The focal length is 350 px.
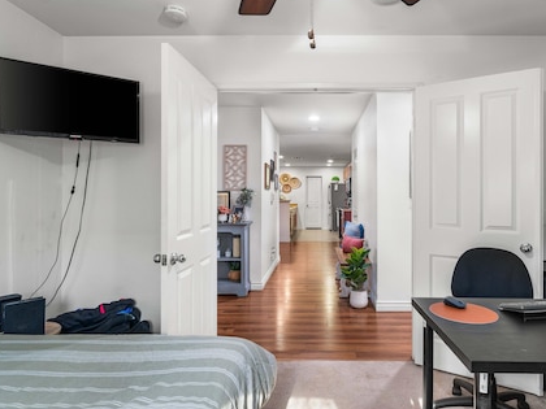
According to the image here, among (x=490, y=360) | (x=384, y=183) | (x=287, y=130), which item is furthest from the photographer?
(x=287, y=130)

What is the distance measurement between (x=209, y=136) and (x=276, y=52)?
0.81 m

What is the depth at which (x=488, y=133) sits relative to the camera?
2.11 meters

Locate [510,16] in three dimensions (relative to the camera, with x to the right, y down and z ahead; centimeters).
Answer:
(159, -126, 209)

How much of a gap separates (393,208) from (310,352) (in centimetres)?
179

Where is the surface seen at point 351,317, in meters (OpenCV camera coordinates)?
(0.83, 1.16, 3.53)

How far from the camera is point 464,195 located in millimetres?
2219

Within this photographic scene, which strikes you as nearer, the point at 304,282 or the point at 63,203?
the point at 63,203

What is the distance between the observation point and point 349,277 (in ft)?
12.5

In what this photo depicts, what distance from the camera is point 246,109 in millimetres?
4777

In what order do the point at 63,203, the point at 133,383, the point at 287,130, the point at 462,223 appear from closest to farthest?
1. the point at 133,383
2. the point at 462,223
3. the point at 63,203
4. the point at 287,130

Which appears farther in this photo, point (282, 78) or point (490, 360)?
point (282, 78)

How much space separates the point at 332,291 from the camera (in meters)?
4.49

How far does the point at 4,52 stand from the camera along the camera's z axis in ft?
7.80

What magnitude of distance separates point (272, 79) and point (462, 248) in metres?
1.83

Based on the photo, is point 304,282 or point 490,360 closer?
point 490,360

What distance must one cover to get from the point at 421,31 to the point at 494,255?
1654 millimetres

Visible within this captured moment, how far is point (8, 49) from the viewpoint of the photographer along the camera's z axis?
7.87ft

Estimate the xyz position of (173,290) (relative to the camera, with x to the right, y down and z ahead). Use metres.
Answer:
(-0.54, 0.48, 2.08)

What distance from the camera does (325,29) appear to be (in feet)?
8.00

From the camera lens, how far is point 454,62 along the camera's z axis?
242cm

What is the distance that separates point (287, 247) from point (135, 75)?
6149 mm

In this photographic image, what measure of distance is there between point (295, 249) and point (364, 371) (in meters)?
5.54
